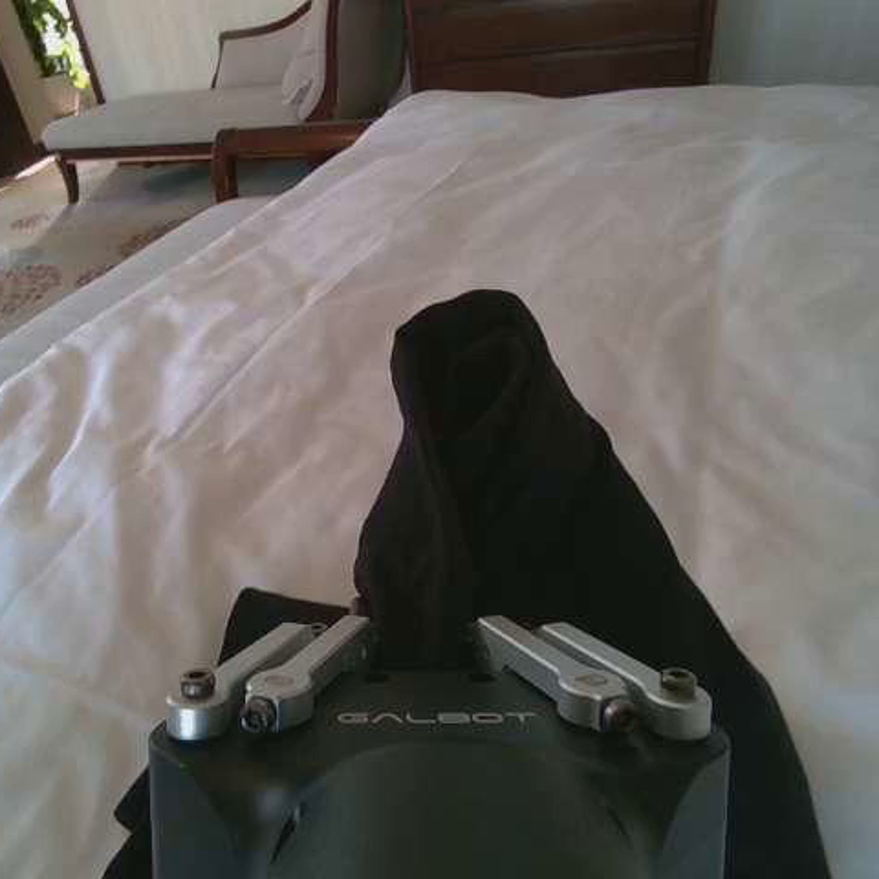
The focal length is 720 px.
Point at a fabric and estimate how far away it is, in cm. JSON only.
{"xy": [174, 118], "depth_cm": 323.1}
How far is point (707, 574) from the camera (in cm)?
41.0
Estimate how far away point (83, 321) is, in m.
1.238
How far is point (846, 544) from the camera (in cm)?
41.0
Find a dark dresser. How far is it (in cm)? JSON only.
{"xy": [541, 46], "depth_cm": 268.0}
